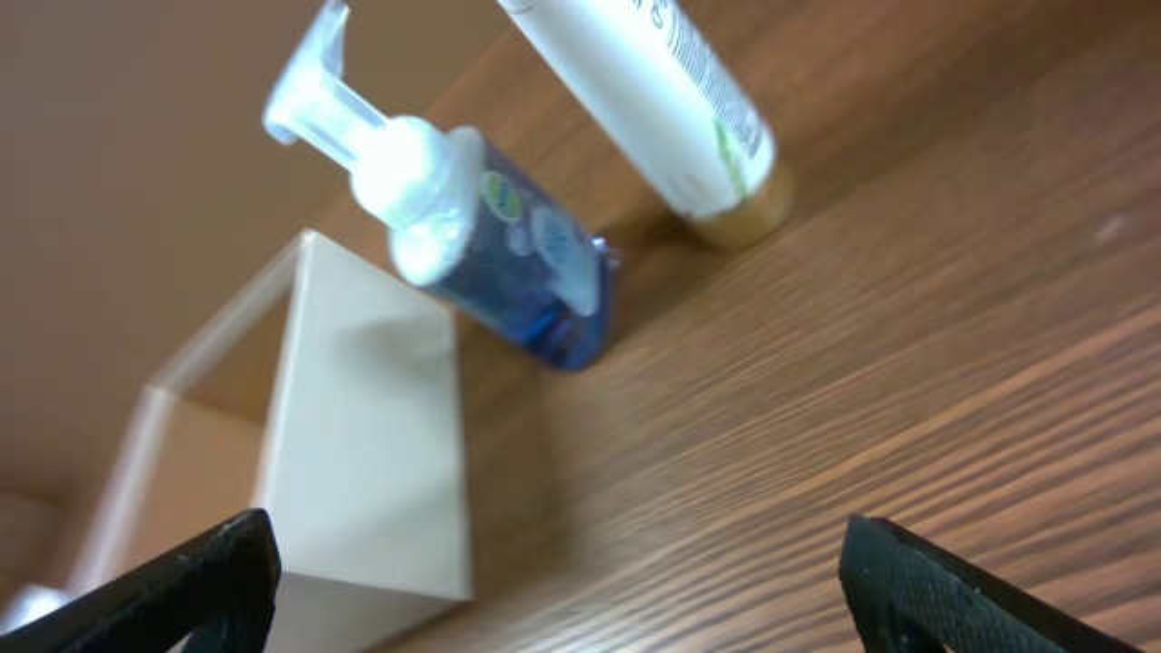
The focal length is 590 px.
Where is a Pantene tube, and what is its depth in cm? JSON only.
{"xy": [626, 51], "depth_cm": 18.9}
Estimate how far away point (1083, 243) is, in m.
0.176
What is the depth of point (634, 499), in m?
0.240
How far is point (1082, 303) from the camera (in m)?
0.170
